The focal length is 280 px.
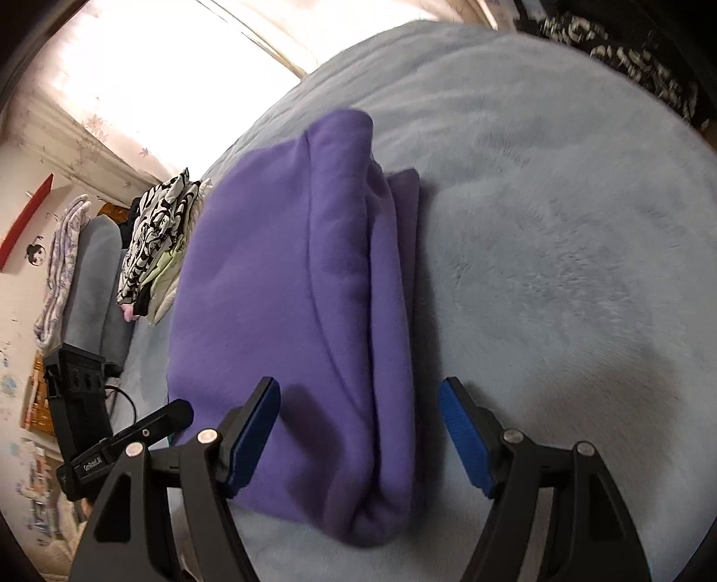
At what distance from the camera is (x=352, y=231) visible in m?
0.136

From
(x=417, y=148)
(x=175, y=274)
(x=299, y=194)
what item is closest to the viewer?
(x=299, y=194)

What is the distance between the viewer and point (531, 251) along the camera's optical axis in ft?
0.426

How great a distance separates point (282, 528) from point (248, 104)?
149.7 centimetres

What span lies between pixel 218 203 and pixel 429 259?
7.12 inches

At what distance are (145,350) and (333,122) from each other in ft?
2.513

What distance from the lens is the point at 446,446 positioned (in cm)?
11.7

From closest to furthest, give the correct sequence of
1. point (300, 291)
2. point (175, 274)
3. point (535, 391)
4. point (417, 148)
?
point (535, 391), point (300, 291), point (417, 148), point (175, 274)

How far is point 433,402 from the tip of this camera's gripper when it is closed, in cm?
3.9

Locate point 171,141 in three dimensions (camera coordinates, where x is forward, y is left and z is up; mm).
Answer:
(1027, 1029, 908)

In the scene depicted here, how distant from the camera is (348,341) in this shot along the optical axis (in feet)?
0.395

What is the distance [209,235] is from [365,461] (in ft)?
0.651

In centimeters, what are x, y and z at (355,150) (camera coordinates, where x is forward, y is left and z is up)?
(14.4, 0.3, 9.3)

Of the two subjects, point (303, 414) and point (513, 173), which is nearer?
point (303, 414)

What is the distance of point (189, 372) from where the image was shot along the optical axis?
0.155m

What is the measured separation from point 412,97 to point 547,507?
430 millimetres

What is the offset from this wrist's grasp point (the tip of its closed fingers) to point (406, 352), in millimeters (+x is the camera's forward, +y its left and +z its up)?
(-11, -20, 17)

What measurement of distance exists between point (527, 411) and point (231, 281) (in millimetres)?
185

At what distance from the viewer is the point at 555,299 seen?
112 millimetres

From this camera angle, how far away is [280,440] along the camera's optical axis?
116 millimetres

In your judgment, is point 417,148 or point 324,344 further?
point 417,148

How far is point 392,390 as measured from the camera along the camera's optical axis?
4.38 inches

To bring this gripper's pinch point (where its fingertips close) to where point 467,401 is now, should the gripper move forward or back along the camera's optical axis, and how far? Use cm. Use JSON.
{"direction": "back", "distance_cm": 3.7}

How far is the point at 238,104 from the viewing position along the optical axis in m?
0.964

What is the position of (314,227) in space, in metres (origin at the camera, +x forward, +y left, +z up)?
(0.143, 0.024, 0.043)

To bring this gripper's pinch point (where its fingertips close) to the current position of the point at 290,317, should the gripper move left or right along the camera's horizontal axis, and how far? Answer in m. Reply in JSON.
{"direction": "left", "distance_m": 0.036}

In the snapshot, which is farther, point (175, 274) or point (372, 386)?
point (175, 274)
